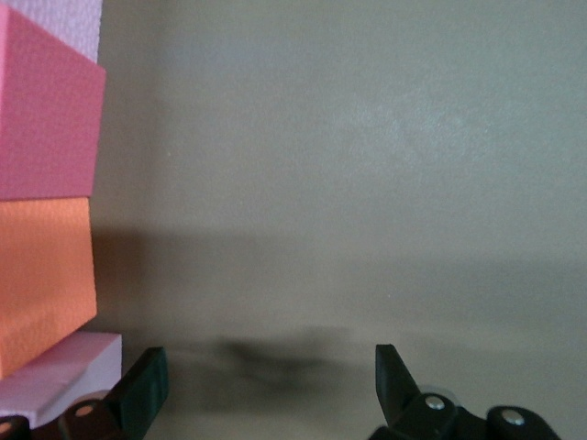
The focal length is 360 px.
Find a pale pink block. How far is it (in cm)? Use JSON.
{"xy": [80, 367], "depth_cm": 14.7}
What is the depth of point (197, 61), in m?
0.17
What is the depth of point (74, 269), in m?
0.16
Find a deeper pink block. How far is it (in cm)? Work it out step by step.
Pixel: (51, 87)
Endpoints: (52, 36), (52, 197)
Size in the image = 197 - 36 = 161 px
Real size ≈ 6.0 cm
Depth = focal length * real size / size in the image = 360 * 6.0 / 161 = 13.4 cm
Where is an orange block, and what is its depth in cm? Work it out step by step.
Pixel: (48, 288)
Endpoints: (48, 200), (48, 347)
Size in the image = 347 - 200 = 147 px
Real size ≈ 5.9 cm
Depth = focal length * real size / size in the image = 360 * 5.9 / 147 = 14.4 cm
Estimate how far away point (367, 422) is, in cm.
18.7
